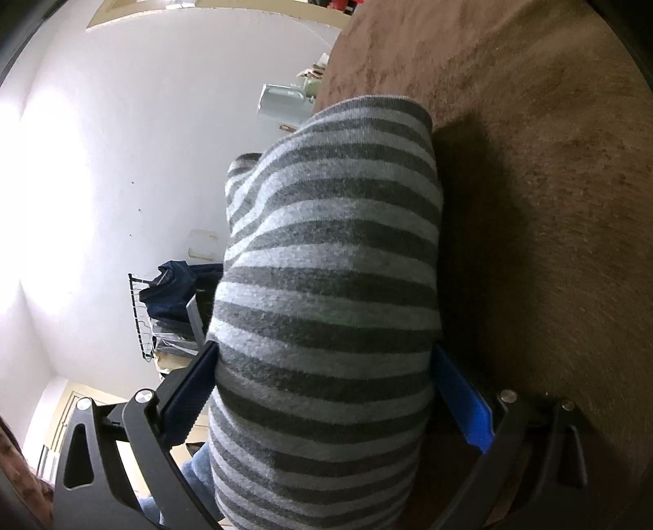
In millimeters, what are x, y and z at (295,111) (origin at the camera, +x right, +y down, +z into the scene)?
(-125, -665, 885)

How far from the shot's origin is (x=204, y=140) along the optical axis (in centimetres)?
105.6

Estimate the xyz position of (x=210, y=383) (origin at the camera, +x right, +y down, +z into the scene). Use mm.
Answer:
(-50, 48, 93)

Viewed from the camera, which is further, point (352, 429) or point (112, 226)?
point (112, 226)

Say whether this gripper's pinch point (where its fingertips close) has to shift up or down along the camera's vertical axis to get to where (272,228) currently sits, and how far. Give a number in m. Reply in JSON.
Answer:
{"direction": "up", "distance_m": 0.054}

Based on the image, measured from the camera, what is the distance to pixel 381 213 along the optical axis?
0.279 ft

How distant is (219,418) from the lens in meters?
0.09

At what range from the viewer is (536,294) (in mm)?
62

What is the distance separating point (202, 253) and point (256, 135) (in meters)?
0.72

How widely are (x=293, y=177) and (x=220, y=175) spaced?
1.28 meters

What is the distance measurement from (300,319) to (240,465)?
7.4cm

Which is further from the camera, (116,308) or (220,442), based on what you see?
(116,308)

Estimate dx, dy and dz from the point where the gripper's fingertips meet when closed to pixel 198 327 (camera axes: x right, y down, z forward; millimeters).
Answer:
(-138, 23, 112)

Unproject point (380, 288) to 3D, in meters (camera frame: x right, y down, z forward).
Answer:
(0.018, 0.005, 0.082)

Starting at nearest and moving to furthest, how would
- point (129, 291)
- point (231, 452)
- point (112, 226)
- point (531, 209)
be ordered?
point (531, 209) < point (231, 452) < point (112, 226) < point (129, 291)

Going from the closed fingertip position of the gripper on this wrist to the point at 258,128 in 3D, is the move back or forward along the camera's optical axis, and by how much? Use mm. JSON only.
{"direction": "forward", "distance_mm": 969}

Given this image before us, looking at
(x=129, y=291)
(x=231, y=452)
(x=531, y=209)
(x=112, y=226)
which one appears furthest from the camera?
(x=129, y=291)

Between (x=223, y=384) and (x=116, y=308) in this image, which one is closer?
(x=223, y=384)

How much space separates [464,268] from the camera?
0.10 meters

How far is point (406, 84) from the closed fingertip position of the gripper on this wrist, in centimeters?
18.4

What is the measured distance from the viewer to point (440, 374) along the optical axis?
0.09 m

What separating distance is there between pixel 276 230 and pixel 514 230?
0.302 feet

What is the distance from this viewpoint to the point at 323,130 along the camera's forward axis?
9.6 centimetres

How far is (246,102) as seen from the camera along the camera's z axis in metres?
1.02

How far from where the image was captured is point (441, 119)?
11.0 cm

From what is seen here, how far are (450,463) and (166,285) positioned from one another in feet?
4.03

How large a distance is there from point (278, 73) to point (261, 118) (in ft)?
0.90
